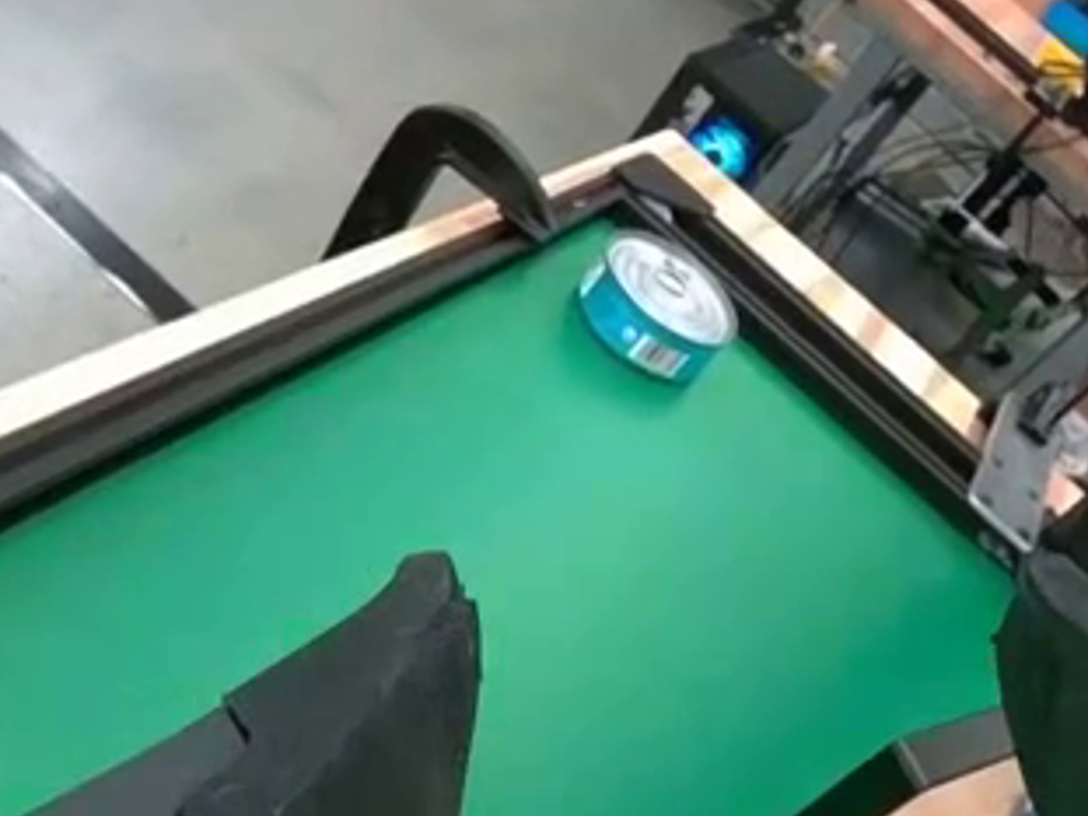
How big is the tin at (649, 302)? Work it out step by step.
True span ≈ 7.8 cm
Endpoints: (599, 259), (711, 355)
Span in the image = √((711 - 599)² + (355 - 259)²) = 148 px
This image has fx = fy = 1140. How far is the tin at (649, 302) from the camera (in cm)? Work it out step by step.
Distance from the camera = focal length × true span / span in the image = 1140 × 7.8 / 148 = 60.1 cm
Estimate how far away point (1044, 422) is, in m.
0.815
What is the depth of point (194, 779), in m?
0.064
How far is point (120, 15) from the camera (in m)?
2.035
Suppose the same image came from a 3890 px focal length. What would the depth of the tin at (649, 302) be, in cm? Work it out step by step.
Distance from the camera = focal length × true span / span in the image = 3890 × 7.8 / 148 = 205.0 cm
